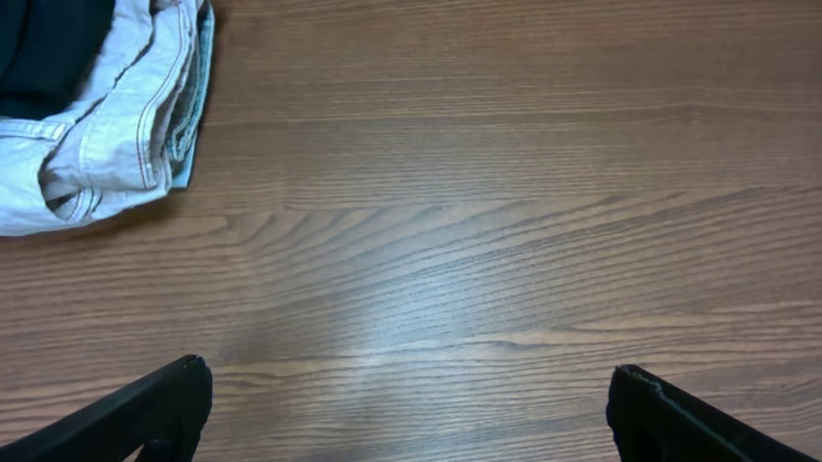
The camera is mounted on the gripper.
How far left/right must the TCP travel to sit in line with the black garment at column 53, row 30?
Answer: Measured left/right from the fingertips, the black garment at column 53, row 30 sits 0.231 meters to the left.
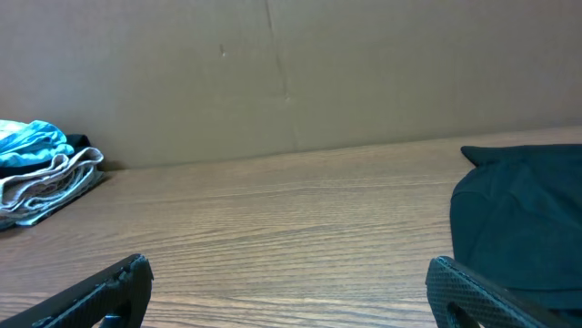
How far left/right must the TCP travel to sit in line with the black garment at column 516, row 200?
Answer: Measured left/right from the fingertips, the black garment at column 516, row 200 sits 0.270 meters to the right.
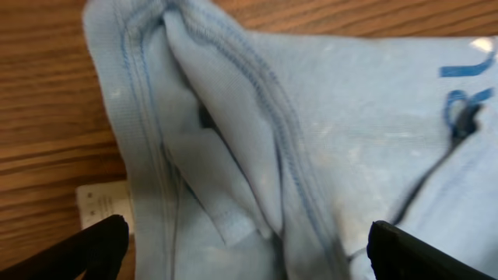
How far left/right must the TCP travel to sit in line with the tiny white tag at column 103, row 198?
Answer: Measured left/right from the fingertips, the tiny white tag at column 103, row 198 sits 0.069 meters to the left.
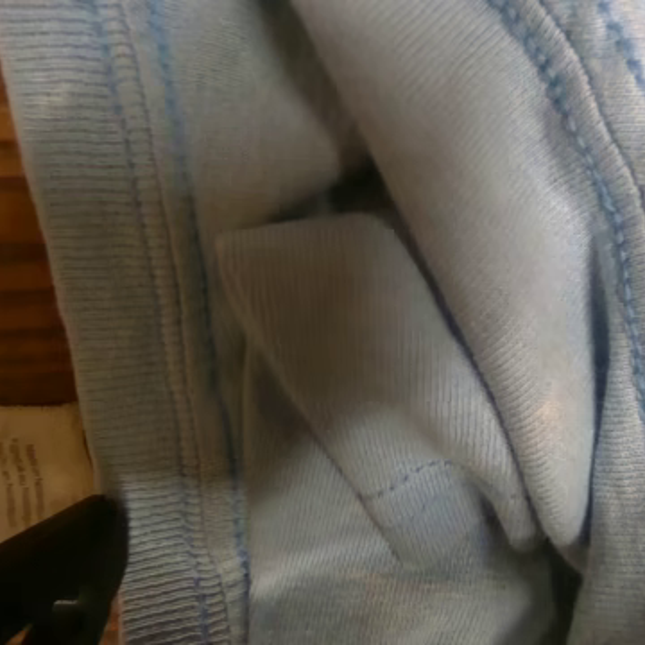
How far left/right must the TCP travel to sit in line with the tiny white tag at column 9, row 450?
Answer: Measured left/right from the fingertips, the tiny white tag at column 9, row 450 sits 0.061 meters to the left.
